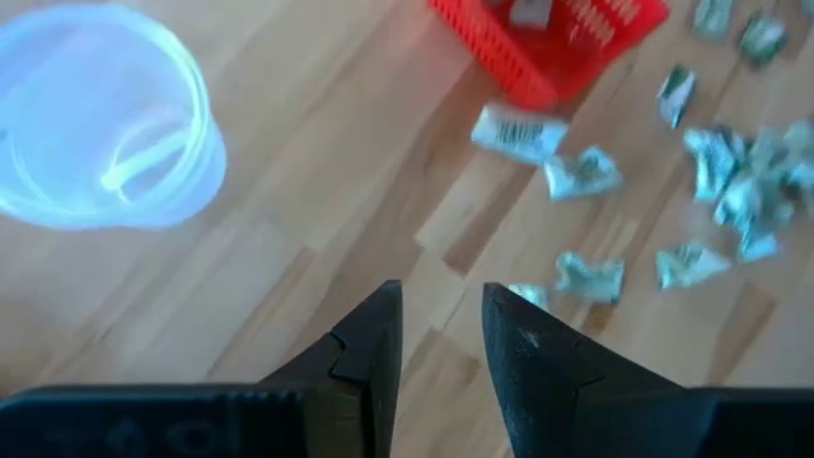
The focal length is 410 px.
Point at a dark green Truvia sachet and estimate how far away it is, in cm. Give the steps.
Position in the image: (765, 37)
Opposite edges: (747, 25), (777, 52)
Apparent span = sqrt((777 - 747)^2 + (52 - 25)^2) = 40 px
Real span ≈ 3.5 cm
Depth = focal length * real span / apparent span = 410 * 3.5 / 40 = 35.9 cm
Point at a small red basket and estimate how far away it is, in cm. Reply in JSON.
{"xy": [552, 51], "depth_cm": 32.0}
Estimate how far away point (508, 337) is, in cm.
9.0
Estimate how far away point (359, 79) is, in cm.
29.6
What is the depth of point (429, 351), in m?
0.274
